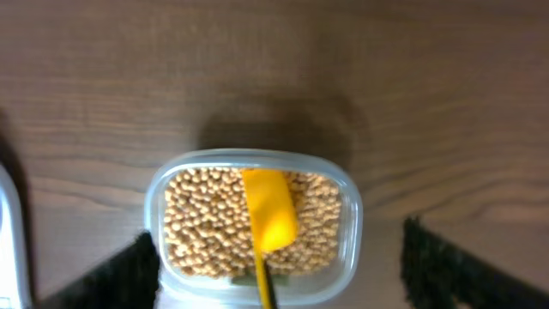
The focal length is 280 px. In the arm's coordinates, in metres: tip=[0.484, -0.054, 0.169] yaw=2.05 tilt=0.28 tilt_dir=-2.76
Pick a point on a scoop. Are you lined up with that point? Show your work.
Scoop: at (273, 219)
Where the gripper would land: (268, 176)
Gap right in the picture ≈ 0.003 m
Gap up in the picture ≈ -0.029 m
Picture right, in the arm's axes = (cos(yaw), sin(yaw)) = (cos(2.05), sin(2.05)) = (-0.461, 0.887)
Picture up, in the arm's axes = (-sin(yaw), cos(yaw)) = (-0.887, -0.461)
Move = gap right × picture right + gap up × picture up = 0.003 × (-0.461, 0.887) + (-0.029) × (-0.887, -0.461) = (0.024, 0.016) m
New position = tip + move = (0.484, -0.054) + (0.024, 0.016) = (0.508, -0.038) m
Distance to move = √(0.024² + 0.016²) = 0.029 m
Lined up (within 0.02 m)? 0.029 ≥ 0.02, so no
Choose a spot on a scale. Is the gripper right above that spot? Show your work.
Scale: at (14, 275)
Where the gripper would land: (268, 176)
Gap right in the picture ≈ -0.247 m
Gap up in the picture ≈ -0.112 m
Picture right, in the arm's axes = (cos(yaw), sin(yaw)) = (cos(2.05), sin(2.05)) = (-0.461, 0.887)
Picture up, in the arm's axes = (-sin(yaw), cos(yaw)) = (-0.887, -0.461)
Move = gap right × picture right + gap up × picture up = -0.247 × (-0.461, 0.887) + (-0.112) × (-0.887, -0.461) = (0.213, -0.167) m
New position = tip + move = (0.484, -0.054) + (0.213, -0.167) = (0.697, -0.221) m
Distance to move = √(0.213² + (-0.167)²) = 0.271 m
Lined up (within 0.02 m)? 0.271 ≥ 0.02, so no
